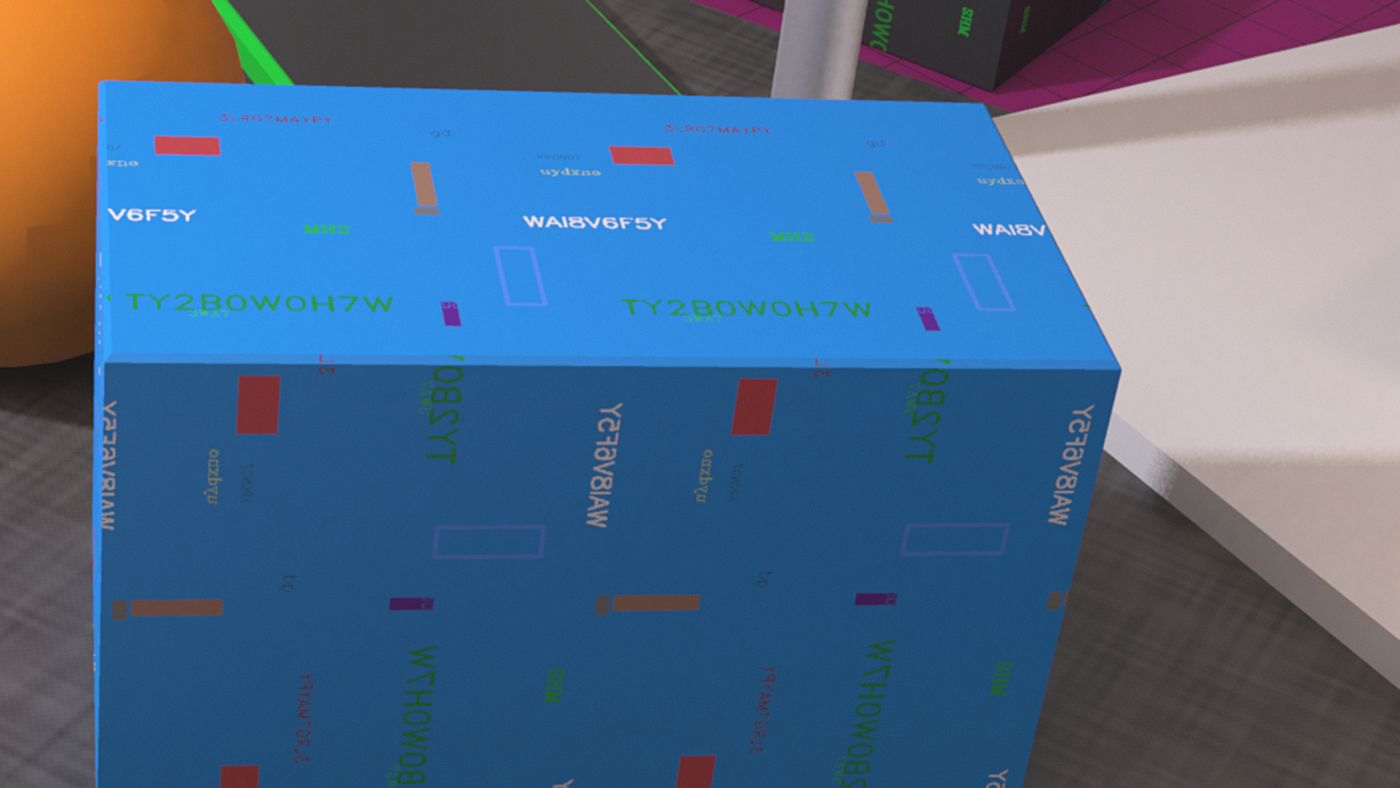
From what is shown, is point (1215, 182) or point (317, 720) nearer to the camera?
point (317, 720)

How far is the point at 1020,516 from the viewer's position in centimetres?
36.8

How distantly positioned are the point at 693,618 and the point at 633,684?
0.012 meters

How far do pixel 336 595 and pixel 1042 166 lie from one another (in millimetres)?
218

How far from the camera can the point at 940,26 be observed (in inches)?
22.63

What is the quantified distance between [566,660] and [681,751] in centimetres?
2.2

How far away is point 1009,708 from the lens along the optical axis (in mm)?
386

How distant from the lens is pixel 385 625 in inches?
14.19

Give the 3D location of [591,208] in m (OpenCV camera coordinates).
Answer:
(-0.014, -0.023, 0.373)

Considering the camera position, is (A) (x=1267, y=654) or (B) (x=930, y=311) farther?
(A) (x=1267, y=654)

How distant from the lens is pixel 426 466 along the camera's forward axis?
34.8 cm

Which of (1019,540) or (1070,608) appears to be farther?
(1070,608)

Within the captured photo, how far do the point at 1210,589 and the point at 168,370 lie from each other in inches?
7.05

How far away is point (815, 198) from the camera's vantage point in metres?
0.382

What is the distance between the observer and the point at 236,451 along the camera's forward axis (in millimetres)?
342

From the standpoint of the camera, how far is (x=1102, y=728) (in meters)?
0.416

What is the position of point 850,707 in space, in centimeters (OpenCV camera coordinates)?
(1.9, 4.0, 38.1)
